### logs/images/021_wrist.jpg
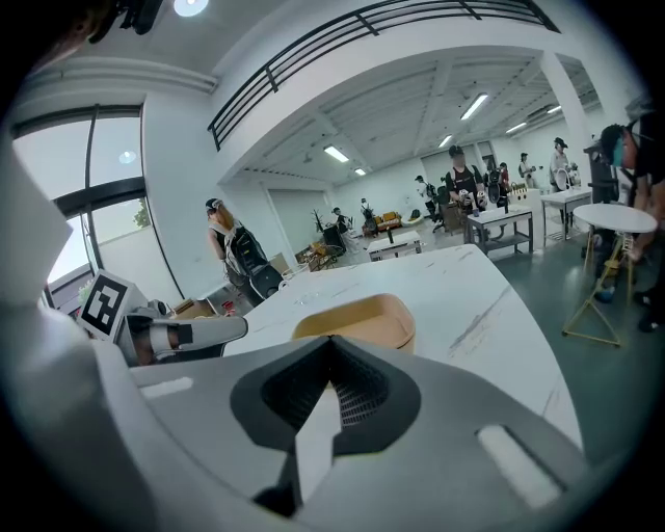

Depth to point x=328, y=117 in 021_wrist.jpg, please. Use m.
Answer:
2.17 m.
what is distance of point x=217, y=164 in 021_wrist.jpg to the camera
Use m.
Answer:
2.19 m.
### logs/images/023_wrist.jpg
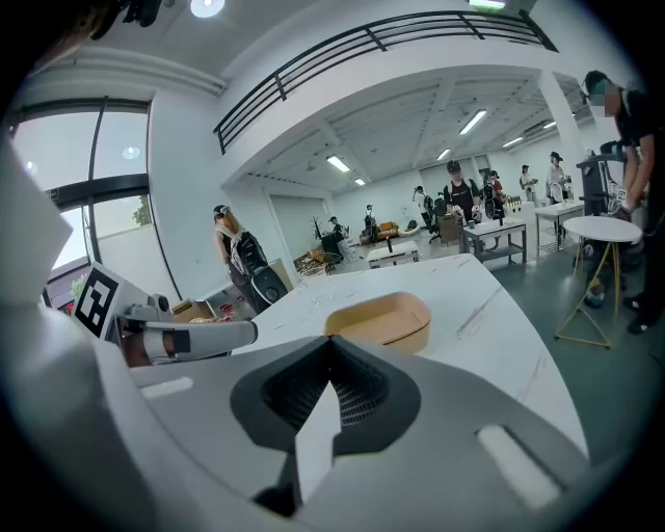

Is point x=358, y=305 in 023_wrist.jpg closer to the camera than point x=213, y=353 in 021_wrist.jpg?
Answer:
No.
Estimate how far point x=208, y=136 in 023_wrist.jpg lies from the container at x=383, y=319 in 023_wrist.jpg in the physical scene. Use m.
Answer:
4.03 m.
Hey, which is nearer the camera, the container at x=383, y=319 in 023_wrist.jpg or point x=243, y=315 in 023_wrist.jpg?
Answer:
The container at x=383, y=319 in 023_wrist.jpg.
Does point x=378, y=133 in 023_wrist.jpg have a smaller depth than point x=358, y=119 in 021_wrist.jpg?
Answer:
No.
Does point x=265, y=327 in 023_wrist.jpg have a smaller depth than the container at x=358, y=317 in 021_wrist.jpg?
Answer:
No.
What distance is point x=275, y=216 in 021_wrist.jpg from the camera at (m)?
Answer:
3.58 m.
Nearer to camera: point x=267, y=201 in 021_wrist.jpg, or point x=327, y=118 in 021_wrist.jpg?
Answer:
Point x=327, y=118 in 021_wrist.jpg.
